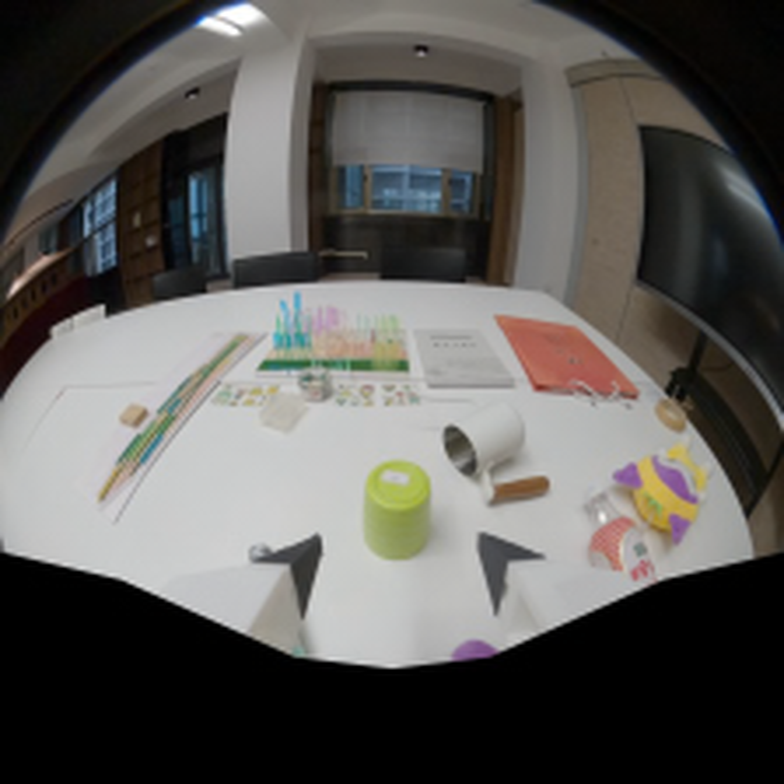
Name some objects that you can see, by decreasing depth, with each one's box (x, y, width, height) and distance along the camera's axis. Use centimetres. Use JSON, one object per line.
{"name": "black chair", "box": [154, 266, 52, 35], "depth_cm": 157.1}
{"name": "black chair", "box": [382, 248, 84, 36], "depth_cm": 153.5}
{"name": "black chair", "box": [231, 252, 91, 35], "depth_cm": 141.1}
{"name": "orange folder", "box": [497, 315, 143, 84], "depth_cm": 64.8}
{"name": "gray book", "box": [413, 329, 101, 59], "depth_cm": 60.9}
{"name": "small glass jar", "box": [298, 368, 34, 34], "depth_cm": 49.4}
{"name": "white metal mug", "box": [444, 402, 81, 74], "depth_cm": 34.2}
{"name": "green cup", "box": [364, 462, 66, 98], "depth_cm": 25.0}

